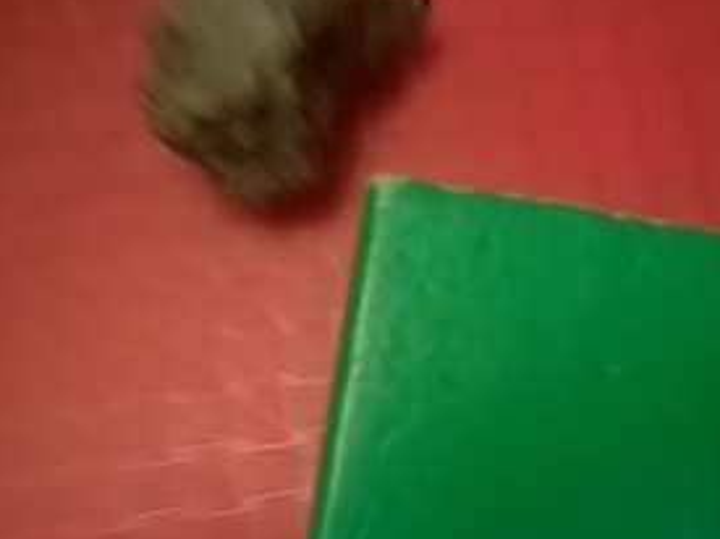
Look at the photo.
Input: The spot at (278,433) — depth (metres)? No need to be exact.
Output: about 0.13 metres
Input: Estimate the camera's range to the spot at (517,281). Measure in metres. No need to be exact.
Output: about 0.07 metres
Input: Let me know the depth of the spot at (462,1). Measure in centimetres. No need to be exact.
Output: about 14 centimetres
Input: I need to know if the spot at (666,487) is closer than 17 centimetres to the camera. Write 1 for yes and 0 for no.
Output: 1
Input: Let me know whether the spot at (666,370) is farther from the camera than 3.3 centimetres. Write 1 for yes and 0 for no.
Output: 1
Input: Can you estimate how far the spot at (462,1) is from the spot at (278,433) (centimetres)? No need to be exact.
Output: about 7 centimetres
